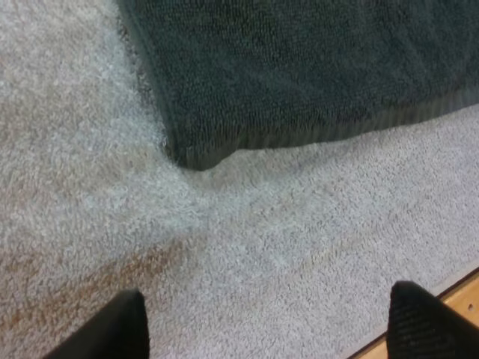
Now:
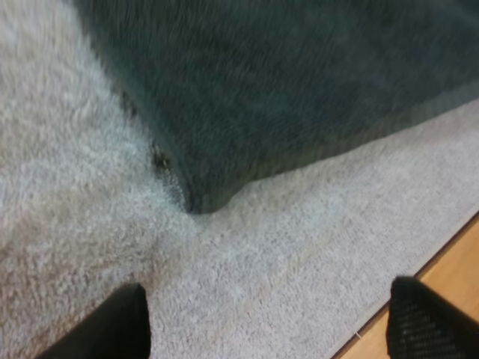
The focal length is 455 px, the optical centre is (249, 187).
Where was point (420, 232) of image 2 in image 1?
[468, 240]
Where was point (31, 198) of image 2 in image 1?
[115, 148]
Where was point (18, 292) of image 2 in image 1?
[95, 225]
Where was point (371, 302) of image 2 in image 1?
hidden
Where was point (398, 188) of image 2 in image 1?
[449, 192]
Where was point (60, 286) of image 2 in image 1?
[130, 226]
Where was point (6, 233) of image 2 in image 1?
[92, 174]
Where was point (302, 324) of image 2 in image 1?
[339, 306]
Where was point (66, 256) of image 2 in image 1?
[138, 202]
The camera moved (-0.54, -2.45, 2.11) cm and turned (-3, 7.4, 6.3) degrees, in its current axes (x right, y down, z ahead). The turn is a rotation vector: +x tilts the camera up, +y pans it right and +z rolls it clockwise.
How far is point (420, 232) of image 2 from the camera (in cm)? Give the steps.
Match in image 1: (468, 240)
Lens distortion: small
With the camera's turn undone = (468, 240) rotated by (3, -7.4, -6.3) degrees = (402, 194)
Disparity in y = 194 - 232 = -38 px
Pixels from centre = 194 - 187 = 7 px
Depth = (focal length · move down - pixels from centre · move ahead) / disparity = (455 · (-2.45) - 7 · 2.11) / (-38) = (-1114.75 - 14.77) / (-38) = -1129.52 / (-38) = 29.7 cm
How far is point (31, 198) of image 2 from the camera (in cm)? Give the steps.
Match in image 1: (115, 148)
Lens distortion: small
With the camera's turn undone = (115, 148) rotated by (3, -7.4, -6.3) degrees = (42, 141)
Disparity in y = 141 - 198 = -57 px
Pixels from centre = 141 - 187 = -46 px
Depth = (focal length · move down - pixels from centre · move ahead) / disparity = (455 · (-2.45) - (-46) · 2.11) / (-57) = (-1114.75 - (-97.06)) / (-57) = -1017.69 / (-57) = 17.9 cm
